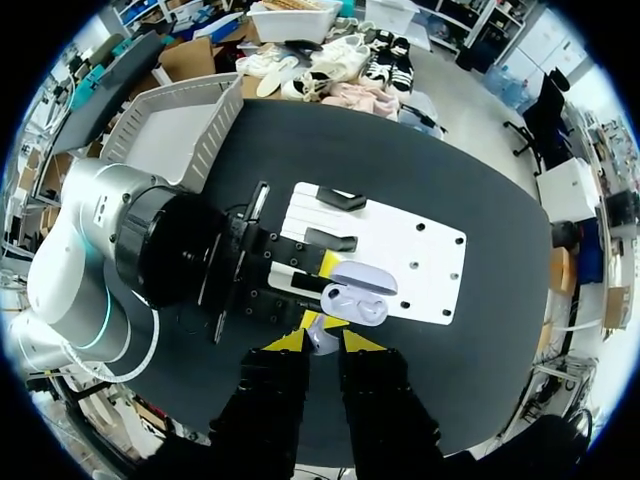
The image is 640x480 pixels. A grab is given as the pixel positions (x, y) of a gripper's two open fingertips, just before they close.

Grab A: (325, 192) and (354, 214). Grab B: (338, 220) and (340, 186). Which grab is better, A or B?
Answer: B

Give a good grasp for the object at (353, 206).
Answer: [[335, 216], [342, 190]]

